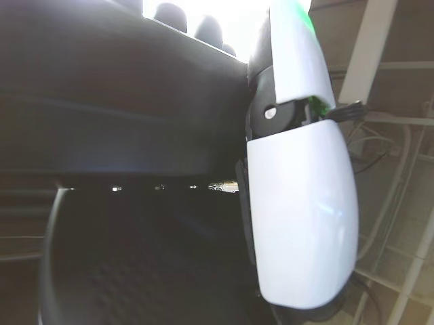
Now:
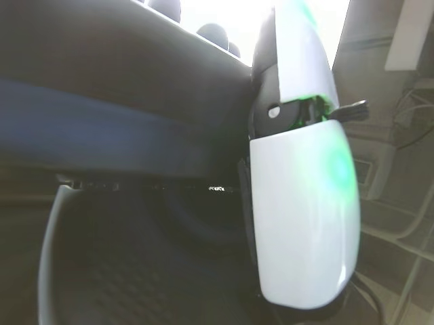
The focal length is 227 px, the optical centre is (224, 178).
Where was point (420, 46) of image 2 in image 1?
[370, 81]
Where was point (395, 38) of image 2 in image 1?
[348, 71]
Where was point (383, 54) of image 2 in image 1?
[337, 85]
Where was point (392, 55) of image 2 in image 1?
[346, 88]
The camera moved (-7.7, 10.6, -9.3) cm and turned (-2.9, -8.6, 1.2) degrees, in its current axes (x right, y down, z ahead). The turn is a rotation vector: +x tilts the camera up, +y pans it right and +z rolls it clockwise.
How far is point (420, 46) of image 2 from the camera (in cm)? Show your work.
In image 1: (370, 81)
Lens distortion: too large to triangulate
Depth ≈ 154.2 cm
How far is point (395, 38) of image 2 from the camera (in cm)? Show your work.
In image 1: (348, 71)
Lens distortion: too large to triangulate
Depth ≈ 162.1 cm
